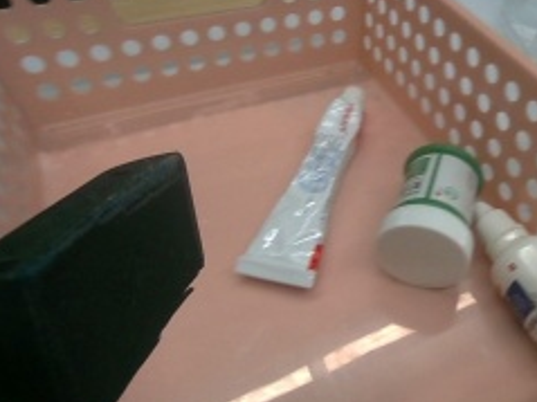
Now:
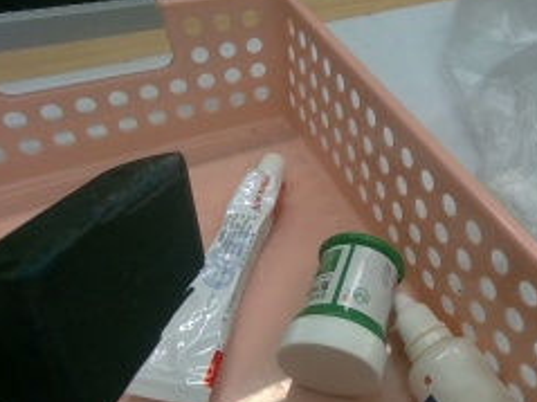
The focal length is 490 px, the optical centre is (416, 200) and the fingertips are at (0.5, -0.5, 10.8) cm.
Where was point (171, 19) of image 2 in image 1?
out of view
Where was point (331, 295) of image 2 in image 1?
[424, 191]
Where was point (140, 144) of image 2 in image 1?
[231, 79]
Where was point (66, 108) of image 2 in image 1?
[173, 40]
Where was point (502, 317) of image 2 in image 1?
out of view
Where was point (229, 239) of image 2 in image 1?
[321, 153]
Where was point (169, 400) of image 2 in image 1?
[279, 281]
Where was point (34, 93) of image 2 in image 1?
[149, 22]
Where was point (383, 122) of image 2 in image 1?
[468, 44]
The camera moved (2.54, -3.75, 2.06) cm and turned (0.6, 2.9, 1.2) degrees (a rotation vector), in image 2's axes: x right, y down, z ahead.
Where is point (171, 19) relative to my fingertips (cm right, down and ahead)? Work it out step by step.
Same point in image 1: out of view, so can't triangulate
Depth ≈ 24.5 cm
Right of the camera ≈ -12.4 cm
Down from the camera ≈ -9.2 cm
From the fingertips = (right, down, depth) - fingertips = (-12.4, -9.2, 24.5) - (0.5, -0.5, 10.8) = (-12.9, -8.7, 13.7) cm
Between the fingers? no
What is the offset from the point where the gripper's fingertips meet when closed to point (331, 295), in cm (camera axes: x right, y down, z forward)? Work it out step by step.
Same point in image 1: (424, 191)
Lens distortion: small
Corrected for the turn = (424, 191) rotated by (-0.6, -2.9, -1.2) degrees = (399, 196)
Parallax in y = 196 - 295 = -99 px
Pixels from centre = 196 - 200 = -4 px
Depth = (focal length · move down - pixels from centre · move ahead) / parallax = (490 · (-3.75) - (-4) · 2.06) / (-99) = (-1837.5 - (-8.24)) / (-99) = -1829.26 / (-99) = 18.5 cm
Right of the camera = (x - centre x) · depth / focal length = (331 - 416) · 18.5 / 490 = -3.2 cm
Down from the camera = (y - centre y) · depth / focal length = (295 - 200) · 18.5 / 490 = 3.6 cm
From the fingertips = (right, down, depth) - fingertips = (-3.2, 3.6, 18.5) - (0.5, -0.5, 10.8) = (-3.7, 4.1, 7.7) cm
Between the fingers? no
